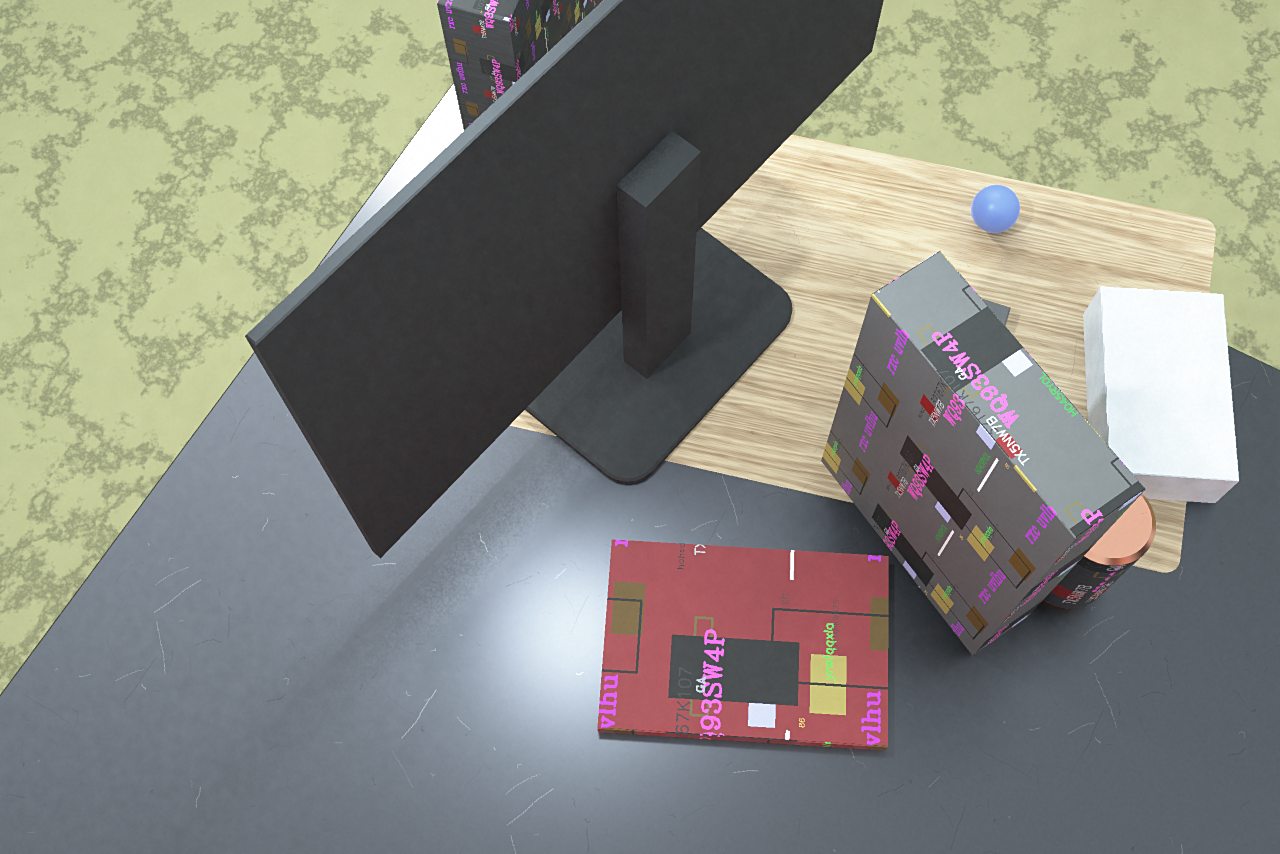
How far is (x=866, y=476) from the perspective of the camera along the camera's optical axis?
109.2 cm

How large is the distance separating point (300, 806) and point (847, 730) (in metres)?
0.41

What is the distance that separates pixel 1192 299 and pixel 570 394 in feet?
1.65

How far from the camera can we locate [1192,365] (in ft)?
3.74

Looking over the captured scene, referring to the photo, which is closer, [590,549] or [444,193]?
[444,193]

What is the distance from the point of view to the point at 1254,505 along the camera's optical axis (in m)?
1.15

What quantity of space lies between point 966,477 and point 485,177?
36.2 cm

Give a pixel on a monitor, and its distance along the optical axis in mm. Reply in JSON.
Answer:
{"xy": [562, 257], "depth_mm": 949}

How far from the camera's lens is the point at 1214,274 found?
6.595 ft

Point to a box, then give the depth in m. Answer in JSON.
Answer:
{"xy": [1163, 389], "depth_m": 1.131}

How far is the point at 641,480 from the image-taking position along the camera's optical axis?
1158 millimetres

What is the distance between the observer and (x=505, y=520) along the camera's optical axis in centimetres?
115.0

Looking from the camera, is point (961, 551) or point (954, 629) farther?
point (954, 629)

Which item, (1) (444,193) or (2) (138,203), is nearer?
(1) (444,193)

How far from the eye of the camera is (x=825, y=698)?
3.545 ft

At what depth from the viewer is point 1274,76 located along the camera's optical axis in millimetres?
2132

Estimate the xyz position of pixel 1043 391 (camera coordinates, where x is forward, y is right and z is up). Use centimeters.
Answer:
(87.2, 24.1, 2.1)

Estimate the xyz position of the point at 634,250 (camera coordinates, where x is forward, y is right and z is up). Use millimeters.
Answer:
(1000, -4, 121)

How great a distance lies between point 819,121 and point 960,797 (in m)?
1.26
